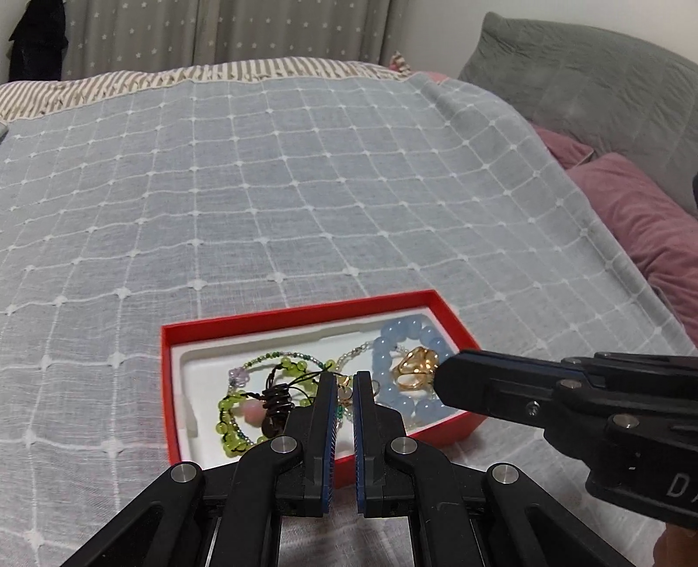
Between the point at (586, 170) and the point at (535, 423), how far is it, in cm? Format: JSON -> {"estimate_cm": 83.4}
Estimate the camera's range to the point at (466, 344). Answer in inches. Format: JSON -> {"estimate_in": 7.6}
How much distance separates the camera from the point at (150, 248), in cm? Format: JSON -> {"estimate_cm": 28.6}
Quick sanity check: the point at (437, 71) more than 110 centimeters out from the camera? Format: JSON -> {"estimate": true}
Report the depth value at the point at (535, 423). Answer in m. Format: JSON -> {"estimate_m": 0.079}
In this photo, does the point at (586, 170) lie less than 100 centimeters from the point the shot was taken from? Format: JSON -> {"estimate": true}
